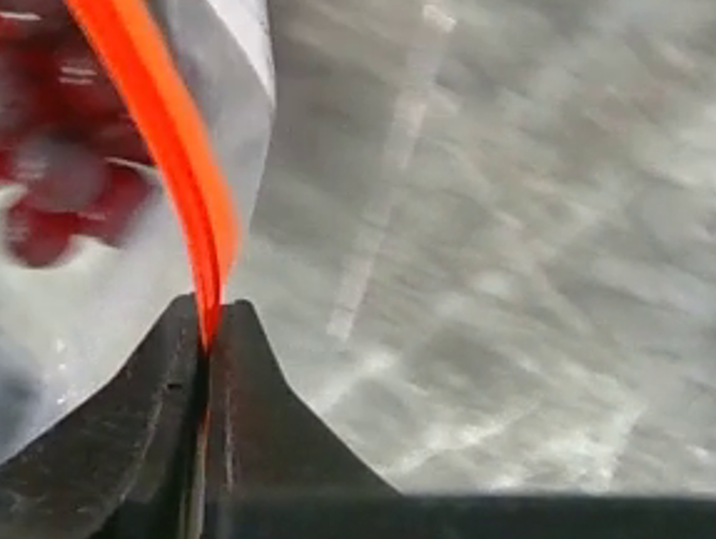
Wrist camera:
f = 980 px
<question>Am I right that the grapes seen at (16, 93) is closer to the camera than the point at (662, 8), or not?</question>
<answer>no</answer>
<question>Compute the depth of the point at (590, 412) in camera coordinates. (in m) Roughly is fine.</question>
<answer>0.24 m</answer>
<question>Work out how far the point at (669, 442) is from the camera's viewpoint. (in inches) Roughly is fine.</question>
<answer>9 in</answer>
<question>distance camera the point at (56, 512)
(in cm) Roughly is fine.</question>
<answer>7 cm</answer>
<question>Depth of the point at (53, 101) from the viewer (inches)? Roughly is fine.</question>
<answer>10 in</answer>
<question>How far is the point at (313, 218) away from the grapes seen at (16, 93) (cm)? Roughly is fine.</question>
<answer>9 cm</answer>
